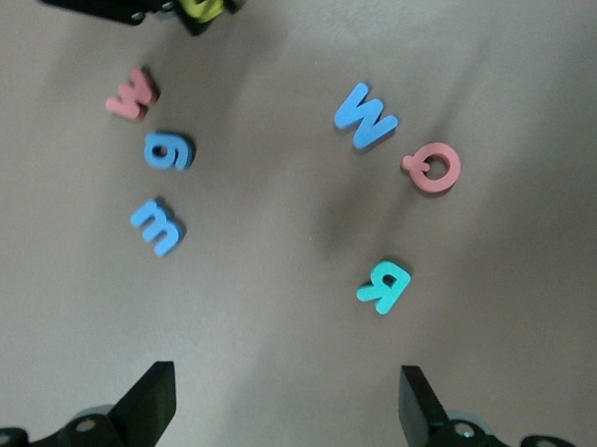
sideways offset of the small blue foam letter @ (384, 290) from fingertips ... right by 6.0 centimeters
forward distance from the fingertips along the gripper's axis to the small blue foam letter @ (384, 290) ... 10.3 centimeters
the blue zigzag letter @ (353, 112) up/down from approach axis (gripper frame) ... up by 14.0 centimeters
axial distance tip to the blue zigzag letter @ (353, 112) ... 10.6 centimeters
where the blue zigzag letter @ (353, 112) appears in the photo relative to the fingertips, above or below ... above
